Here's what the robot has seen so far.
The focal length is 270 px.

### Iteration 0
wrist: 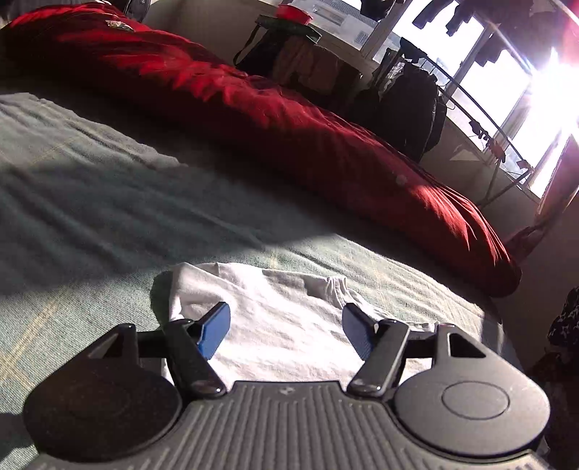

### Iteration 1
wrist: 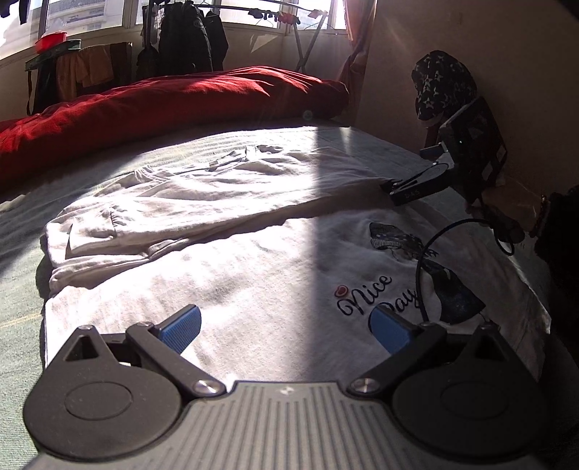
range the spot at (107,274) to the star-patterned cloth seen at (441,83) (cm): 134.3
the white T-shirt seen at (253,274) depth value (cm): 22.0
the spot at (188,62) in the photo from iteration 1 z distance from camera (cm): 118.3
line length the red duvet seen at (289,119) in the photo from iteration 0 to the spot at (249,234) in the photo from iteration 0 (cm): 26.4
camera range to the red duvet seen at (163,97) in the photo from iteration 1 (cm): 52.1
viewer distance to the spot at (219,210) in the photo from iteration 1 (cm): 28.5
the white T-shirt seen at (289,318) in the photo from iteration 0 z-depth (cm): 23.5
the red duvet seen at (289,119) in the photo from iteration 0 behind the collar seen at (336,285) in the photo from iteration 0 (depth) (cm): 16.2
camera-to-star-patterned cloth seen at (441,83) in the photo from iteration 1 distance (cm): 91.1
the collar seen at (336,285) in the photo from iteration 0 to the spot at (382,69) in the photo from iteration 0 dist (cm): 186.4
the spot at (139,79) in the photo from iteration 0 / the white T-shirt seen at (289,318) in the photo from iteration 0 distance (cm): 47.4
